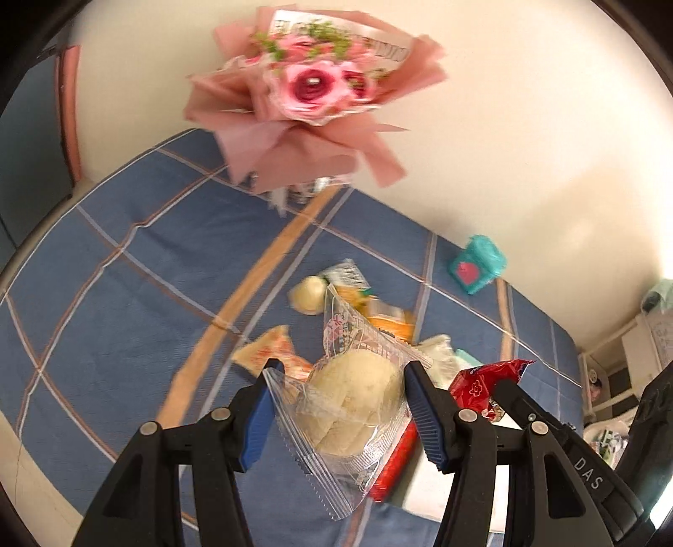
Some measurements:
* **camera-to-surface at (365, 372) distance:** 10.5 cm
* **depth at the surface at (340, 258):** 39.2 cm
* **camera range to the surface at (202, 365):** 24.5 cm
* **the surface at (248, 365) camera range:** 24.2 cm
